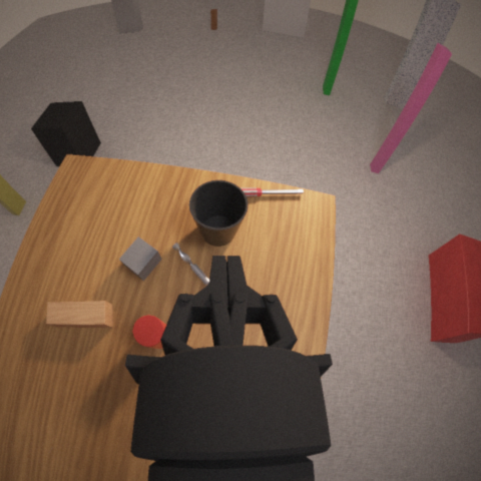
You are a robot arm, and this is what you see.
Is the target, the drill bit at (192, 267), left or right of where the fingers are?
Left.
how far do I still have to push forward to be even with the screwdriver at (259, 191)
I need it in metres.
0.300 metres.
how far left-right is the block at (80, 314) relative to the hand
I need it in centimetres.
Left 19.9 centimetres.
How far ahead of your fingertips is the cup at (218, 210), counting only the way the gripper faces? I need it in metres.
0.263 metres.
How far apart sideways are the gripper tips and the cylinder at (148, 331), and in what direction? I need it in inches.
Left 3.3 inches.
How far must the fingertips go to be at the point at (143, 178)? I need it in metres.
0.399 metres.
